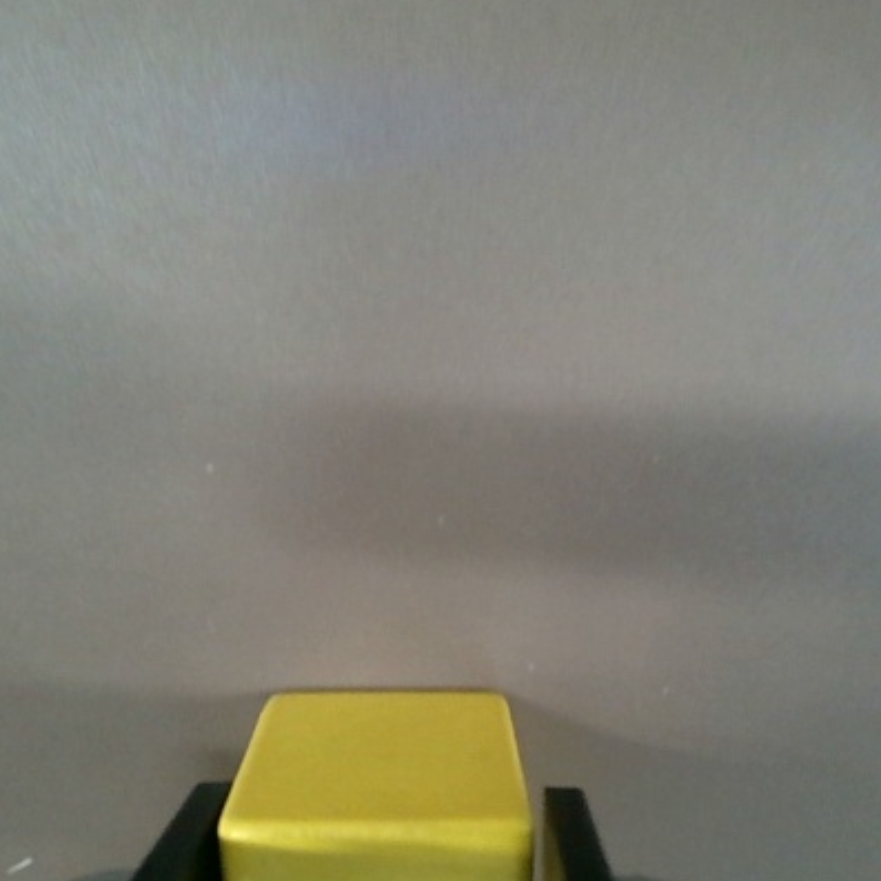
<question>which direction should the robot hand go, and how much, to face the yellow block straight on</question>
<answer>0.2 cm left and 1.5 cm up.</answer>
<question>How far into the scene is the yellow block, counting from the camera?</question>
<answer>13.4 cm.</answer>
